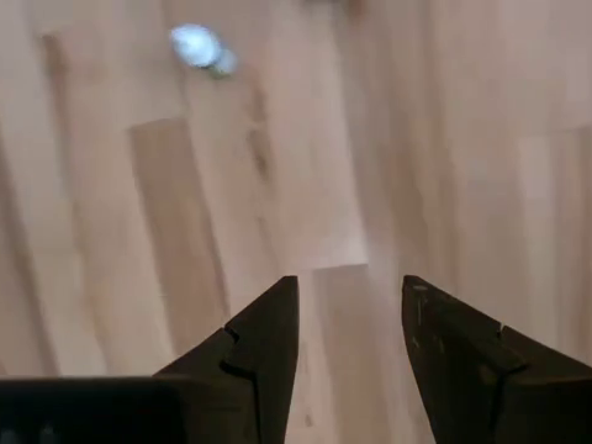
Which is farther away in this picture, the point at (469, 287) or the point at (79, 254)? Answer in a sentence. Comparing the point at (469, 287) with the point at (79, 254), the object at greater depth is the point at (79, 254).
I need to know: is the point at (332, 211) over 10 cm from the camera? yes
The point at (450, 104) to the point at (550, 168), how far, in centimeters? Answer in a sentence. The distance from the point at (450, 104) to the point at (550, 168) is 6.1 cm.
How far into the scene is the point at (556, 248), counting from the camera, in centimeters? Answer in a sentence. The estimated depth of the point at (556, 248) from the camera is 20.2 cm.
